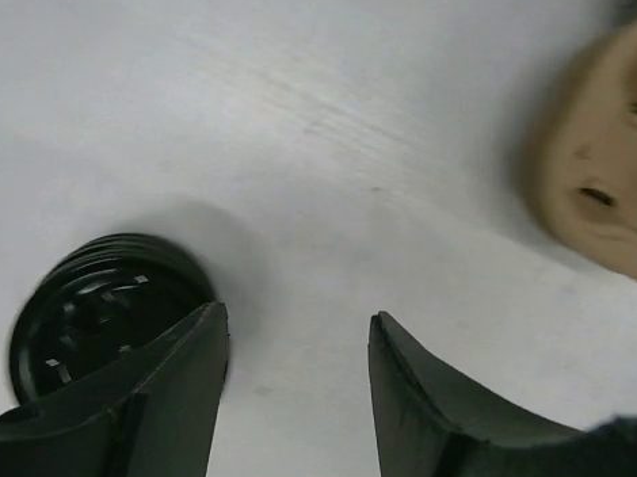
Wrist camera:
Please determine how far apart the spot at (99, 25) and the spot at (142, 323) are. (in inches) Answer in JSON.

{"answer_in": 6.0}

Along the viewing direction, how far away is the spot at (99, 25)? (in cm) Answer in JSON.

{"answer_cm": 27.1}

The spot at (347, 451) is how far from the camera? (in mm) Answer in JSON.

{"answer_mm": 311}

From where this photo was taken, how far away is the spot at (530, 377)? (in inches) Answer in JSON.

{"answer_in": 12.2}

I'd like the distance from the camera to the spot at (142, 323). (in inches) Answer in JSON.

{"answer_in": 9.5}

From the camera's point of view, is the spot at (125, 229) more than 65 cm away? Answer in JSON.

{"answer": false}

